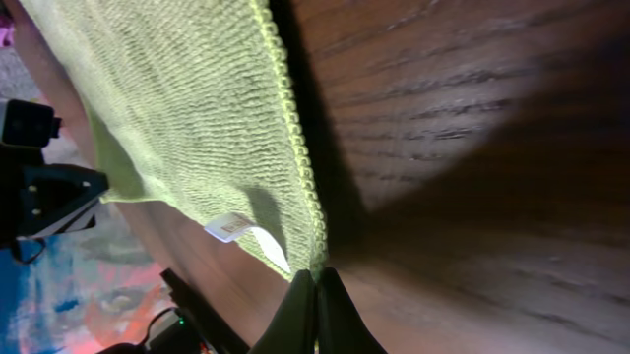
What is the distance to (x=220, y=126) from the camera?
0.361 feet

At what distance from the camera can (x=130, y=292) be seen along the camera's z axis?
1175 mm

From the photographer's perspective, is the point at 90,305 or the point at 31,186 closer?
the point at 31,186

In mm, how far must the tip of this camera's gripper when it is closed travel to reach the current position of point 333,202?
29

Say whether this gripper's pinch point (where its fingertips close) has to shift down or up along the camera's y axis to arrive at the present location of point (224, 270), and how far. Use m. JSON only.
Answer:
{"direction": "down", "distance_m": 0.040}

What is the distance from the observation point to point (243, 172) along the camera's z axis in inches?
4.51

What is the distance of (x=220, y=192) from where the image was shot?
0.142 m

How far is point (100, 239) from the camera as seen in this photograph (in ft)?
3.686

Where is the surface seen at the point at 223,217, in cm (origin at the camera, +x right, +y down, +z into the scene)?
(-3.9, 1.9, 14.1)

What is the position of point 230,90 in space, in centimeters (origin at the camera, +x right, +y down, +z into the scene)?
(-2.4, -2.5, 9.4)

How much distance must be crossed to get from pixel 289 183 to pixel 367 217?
2.7 cm

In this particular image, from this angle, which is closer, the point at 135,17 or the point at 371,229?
the point at 371,229

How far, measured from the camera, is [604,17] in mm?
33

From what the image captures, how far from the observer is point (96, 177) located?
0.277 meters

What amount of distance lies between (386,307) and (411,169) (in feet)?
0.169

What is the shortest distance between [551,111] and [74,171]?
0.338 m

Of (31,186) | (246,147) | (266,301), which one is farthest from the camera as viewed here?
(31,186)

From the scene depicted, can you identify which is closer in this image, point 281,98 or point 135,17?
point 281,98

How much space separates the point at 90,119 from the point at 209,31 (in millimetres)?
268

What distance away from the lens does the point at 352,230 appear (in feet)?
0.286

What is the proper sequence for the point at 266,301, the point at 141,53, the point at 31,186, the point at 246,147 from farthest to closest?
the point at 31,186 > the point at 266,301 > the point at 141,53 > the point at 246,147

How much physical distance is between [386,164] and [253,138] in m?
0.048

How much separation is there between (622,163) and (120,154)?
315mm

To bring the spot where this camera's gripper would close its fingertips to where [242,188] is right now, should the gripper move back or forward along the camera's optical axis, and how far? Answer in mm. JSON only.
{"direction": "forward", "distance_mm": 28}

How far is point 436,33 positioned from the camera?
44mm

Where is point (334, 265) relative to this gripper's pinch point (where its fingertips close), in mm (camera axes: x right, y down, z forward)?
(8, -5, 10)

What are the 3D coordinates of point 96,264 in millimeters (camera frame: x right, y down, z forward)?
(-757, 312, 1115)
